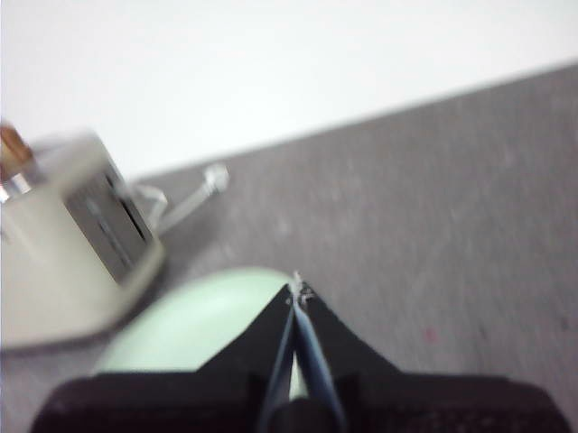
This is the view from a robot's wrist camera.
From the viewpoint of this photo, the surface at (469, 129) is 59.1 centimeters away.
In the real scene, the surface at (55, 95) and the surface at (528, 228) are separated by 85.4 centimeters, point to point.
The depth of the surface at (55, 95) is 81.1 centimeters.
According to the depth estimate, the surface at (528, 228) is 37.2 centimeters from the camera.
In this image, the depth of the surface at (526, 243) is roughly 35.7 centimeters.
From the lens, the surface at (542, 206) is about 39.2 centimeters away.
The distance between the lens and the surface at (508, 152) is 50.0 centimeters.
